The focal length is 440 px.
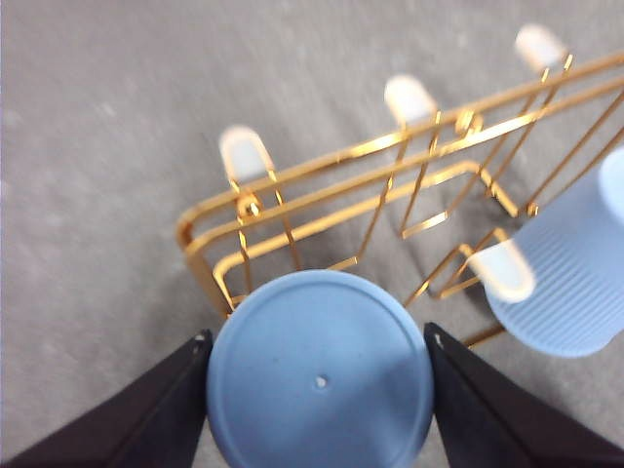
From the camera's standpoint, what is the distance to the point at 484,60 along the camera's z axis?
1.397 ft

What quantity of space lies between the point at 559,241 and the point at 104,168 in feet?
1.09

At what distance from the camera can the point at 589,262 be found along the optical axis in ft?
0.68

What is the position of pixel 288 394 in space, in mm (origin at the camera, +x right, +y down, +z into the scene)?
(-7, 38, 106)

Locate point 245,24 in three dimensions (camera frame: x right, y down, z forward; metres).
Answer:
(-0.073, -0.205, 0.436)

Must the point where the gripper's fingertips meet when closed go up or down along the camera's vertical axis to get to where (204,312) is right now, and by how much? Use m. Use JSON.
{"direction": "down", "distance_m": 0.026}

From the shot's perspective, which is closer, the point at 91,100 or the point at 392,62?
the point at 91,100

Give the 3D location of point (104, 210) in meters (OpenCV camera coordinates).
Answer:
(-0.167, -0.019, 0.347)

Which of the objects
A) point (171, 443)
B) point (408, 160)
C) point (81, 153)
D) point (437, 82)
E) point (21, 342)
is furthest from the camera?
point (437, 82)

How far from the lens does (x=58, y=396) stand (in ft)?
0.95

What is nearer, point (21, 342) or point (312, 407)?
point (312, 407)

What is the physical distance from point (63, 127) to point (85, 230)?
0.10m

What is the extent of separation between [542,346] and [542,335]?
0.033 feet

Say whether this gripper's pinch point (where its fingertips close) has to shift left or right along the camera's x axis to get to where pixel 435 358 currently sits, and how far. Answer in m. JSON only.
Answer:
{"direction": "right", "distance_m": 0.027}

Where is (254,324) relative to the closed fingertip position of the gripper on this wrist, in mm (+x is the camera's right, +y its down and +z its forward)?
(-17, -7, -14)

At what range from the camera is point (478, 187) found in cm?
36.7

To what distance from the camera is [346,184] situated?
0.527 feet

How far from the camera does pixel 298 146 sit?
14.88 inches

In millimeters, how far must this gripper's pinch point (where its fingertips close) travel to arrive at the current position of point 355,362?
16

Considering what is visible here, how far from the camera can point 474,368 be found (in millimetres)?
95

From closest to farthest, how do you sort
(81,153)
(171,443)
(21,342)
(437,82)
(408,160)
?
1. (171,443)
2. (408,160)
3. (21,342)
4. (81,153)
5. (437,82)

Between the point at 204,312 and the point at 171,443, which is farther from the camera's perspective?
the point at 204,312

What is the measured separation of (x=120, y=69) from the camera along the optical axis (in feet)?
1.34

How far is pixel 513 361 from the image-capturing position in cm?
30.7

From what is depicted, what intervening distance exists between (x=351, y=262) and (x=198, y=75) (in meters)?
0.23

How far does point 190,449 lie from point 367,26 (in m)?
0.43

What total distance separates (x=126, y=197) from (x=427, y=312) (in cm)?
24.9
